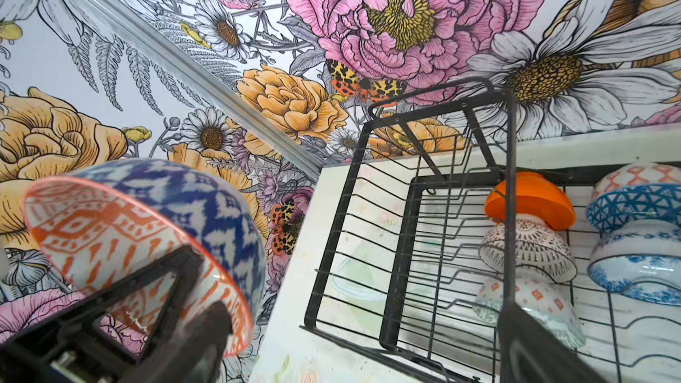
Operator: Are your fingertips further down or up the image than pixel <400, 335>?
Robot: Up.
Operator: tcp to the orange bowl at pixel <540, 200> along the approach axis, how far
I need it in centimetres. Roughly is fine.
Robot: 23 centimetres.
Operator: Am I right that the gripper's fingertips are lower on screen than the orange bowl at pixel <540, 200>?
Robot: Yes.
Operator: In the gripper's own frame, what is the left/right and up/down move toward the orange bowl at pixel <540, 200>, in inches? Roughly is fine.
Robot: Right: 9 inches and down: 5 inches.
